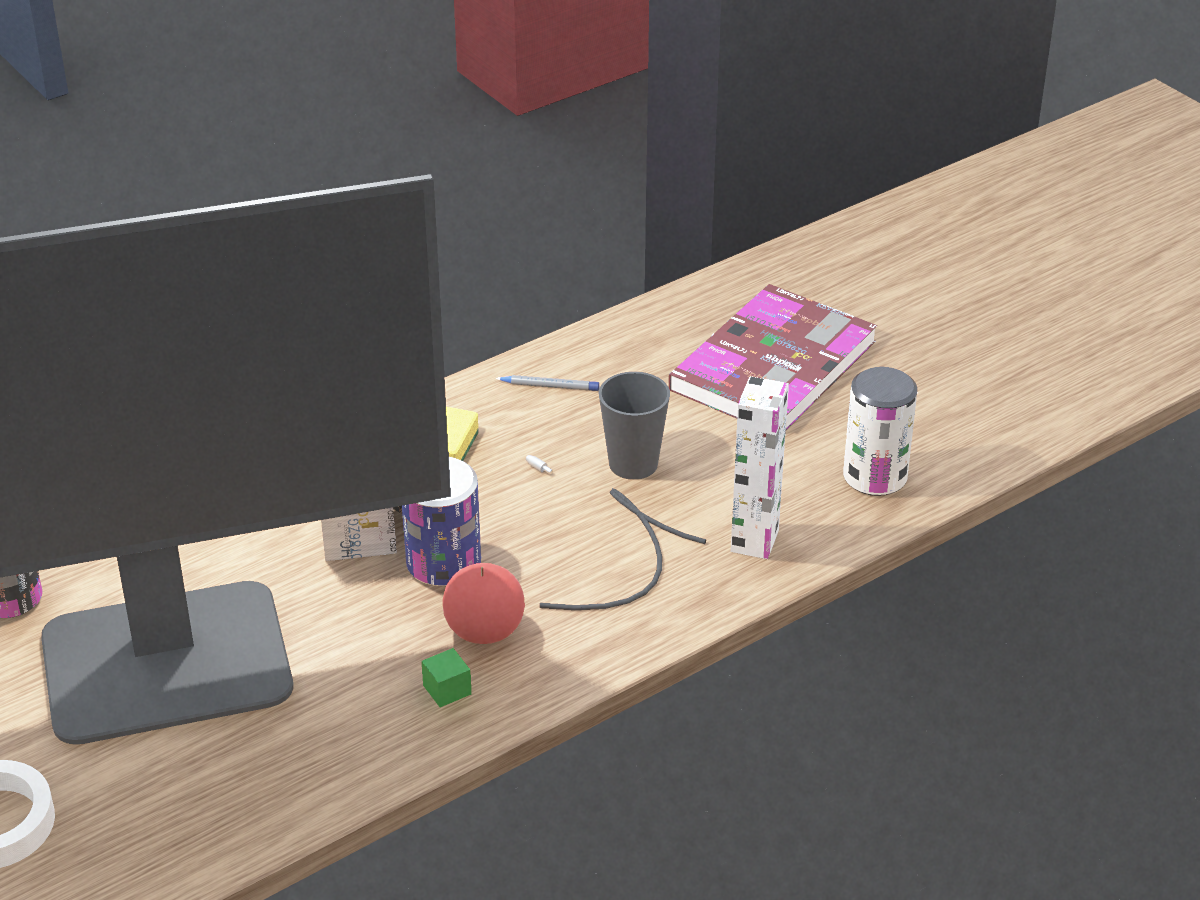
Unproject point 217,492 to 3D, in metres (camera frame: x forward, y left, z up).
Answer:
(1.959, 0.339, -0.038)

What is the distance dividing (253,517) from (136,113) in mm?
2677

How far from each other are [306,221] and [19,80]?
2993mm

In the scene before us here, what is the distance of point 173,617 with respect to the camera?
2048mm

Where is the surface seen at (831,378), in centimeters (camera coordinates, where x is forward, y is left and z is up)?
(240.1, -25.2, 7.8)

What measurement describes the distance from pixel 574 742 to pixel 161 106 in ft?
6.429

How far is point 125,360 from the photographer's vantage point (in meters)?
1.846

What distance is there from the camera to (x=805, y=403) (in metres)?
2.365

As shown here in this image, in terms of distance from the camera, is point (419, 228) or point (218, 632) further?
point (218, 632)

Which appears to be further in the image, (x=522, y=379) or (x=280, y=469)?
(x=522, y=379)

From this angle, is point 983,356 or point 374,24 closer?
point 983,356

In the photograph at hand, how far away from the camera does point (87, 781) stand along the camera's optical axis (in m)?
1.959

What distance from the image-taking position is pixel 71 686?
6.681 feet

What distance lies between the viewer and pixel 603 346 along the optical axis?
2460 millimetres

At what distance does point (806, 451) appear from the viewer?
2.317 m

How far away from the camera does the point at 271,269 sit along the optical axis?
1830 mm

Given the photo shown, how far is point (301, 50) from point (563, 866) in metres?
2.295
